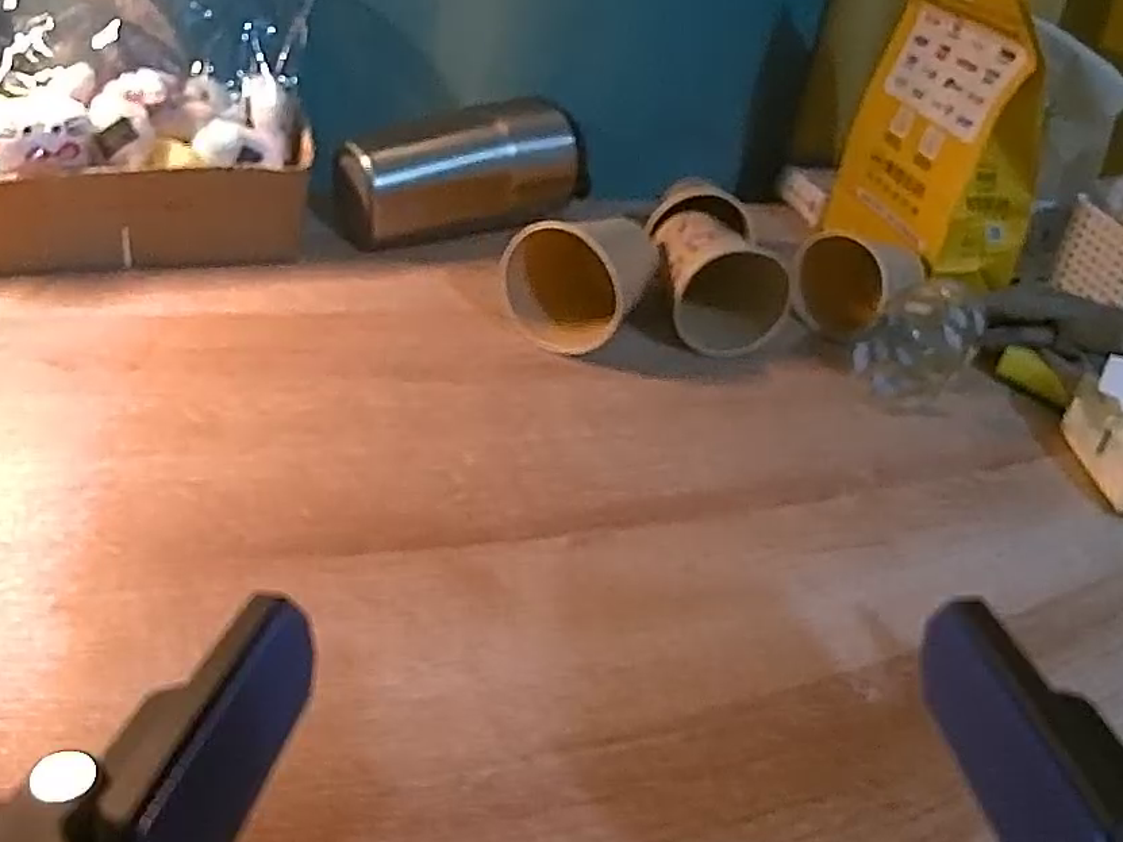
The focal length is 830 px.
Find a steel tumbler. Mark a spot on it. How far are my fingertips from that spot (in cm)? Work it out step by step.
Where the fingertips would meet: at (611, 602), depth ≈ 13.1 cm
Steel tumbler: at (461, 172), depth ≈ 51.1 cm
Ahead = object depth − fingertip depth = 51.1 − 13.1 = 38.0 cm
Right of the fingertips ≈ -9.6 cm
Down from the fingertips ≈ -17.1 cm
Total distance = √(ahead² + right² + down²) = √(38.0² + (-9.6)² + (-17.1)²) = 42.8 cm
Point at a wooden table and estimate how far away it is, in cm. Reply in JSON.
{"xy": [481, 541], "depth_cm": 33.7}
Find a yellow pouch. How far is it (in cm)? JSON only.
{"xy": [954, 135], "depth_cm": 54.1}
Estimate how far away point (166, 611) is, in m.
0.265
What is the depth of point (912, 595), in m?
0.361
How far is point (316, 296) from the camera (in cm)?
45.7
